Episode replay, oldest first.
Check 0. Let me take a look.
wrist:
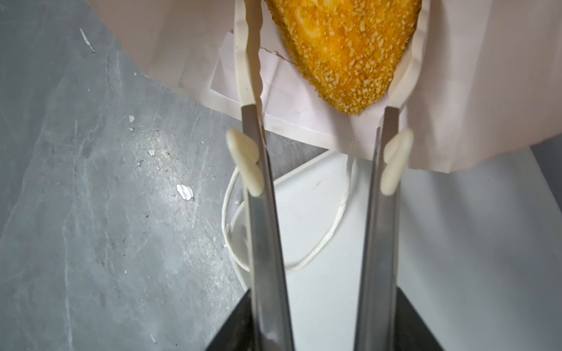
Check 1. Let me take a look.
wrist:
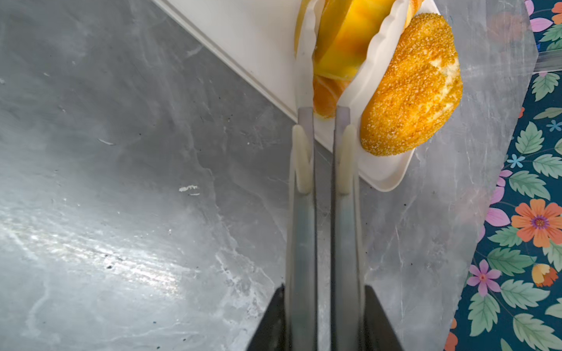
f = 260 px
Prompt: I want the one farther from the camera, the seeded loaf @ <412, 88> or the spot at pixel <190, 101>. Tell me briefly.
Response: Probably the seeded loaf @ <412, 88>.

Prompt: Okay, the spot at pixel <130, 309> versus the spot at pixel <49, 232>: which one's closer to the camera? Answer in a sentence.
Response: The spot at pixel <49, 232> is closest.

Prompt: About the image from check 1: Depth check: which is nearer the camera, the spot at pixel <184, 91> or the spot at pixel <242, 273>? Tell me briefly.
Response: Looks like the spot at pixel <184, 91>.

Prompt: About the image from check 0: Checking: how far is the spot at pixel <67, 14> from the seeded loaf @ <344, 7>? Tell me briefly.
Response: Close to 21.7 centimetres.

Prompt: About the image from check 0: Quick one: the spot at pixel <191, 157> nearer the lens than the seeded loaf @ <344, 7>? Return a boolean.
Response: false

